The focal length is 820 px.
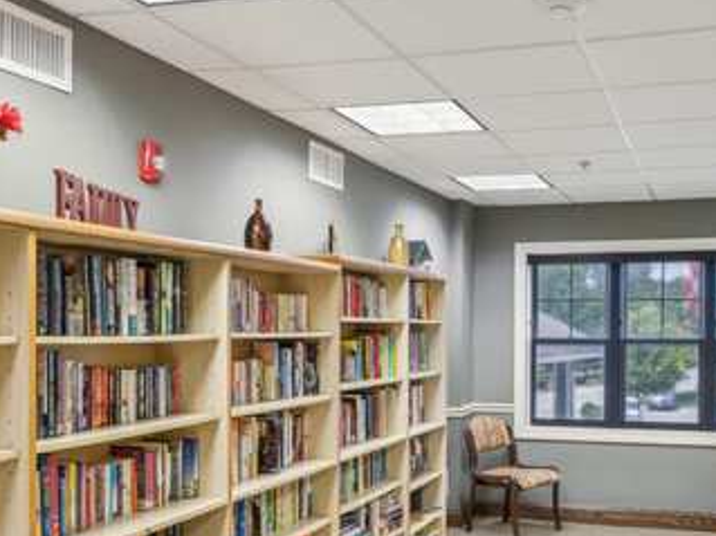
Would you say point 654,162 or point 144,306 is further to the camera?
point 654,162

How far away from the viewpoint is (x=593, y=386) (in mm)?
6408

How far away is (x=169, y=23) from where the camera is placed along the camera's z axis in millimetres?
2876

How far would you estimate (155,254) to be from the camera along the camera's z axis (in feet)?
9.68

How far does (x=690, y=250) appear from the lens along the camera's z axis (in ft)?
19.9

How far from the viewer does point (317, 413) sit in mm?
3833

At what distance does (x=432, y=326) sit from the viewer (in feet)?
16.7

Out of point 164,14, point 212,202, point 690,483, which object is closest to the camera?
point 164,14

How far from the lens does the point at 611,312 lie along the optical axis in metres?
6.39

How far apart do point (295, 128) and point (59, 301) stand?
1.97 meters

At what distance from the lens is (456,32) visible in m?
2.79

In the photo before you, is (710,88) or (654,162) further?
(654,162)

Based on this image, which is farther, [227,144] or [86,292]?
[227,144]

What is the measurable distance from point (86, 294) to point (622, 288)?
4.76m

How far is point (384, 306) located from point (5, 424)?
259 centimetres

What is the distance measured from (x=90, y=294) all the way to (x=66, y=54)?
2.68ft

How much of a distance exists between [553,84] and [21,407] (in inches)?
88.9

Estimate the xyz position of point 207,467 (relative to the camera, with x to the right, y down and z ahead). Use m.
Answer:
(-0.52, 0.71, 3.00)

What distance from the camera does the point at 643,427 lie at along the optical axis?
614 centimetres

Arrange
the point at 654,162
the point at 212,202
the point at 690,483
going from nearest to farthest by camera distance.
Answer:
the point at 212,202 → the point at 654,162 → the point at 690,483

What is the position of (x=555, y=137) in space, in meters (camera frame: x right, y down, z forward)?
(1.03, -0.68, 4.23)

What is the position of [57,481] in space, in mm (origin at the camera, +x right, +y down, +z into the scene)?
(-842, 610, 2458)

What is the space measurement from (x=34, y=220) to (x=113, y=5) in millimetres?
875
